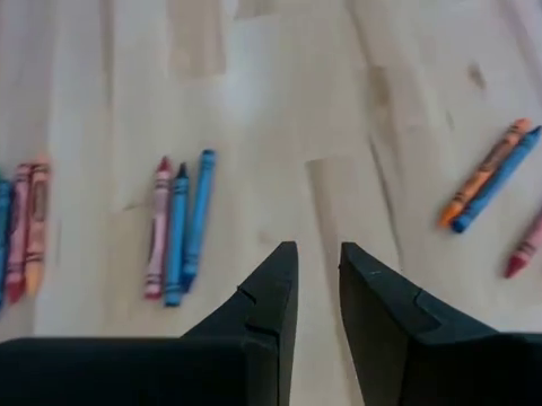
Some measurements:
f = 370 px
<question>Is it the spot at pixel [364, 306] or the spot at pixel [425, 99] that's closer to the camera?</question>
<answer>spot at pixel [364, 306]</answer>
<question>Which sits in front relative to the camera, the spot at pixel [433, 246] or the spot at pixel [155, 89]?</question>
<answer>spot at pixel [433, 246]</answer>
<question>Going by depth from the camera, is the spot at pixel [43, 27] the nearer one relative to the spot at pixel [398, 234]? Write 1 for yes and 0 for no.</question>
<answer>0</answer>
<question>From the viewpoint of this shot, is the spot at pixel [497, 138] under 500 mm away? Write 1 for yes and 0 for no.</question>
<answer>1</answer>
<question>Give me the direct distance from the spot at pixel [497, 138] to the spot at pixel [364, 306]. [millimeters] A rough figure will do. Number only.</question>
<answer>206</answer>
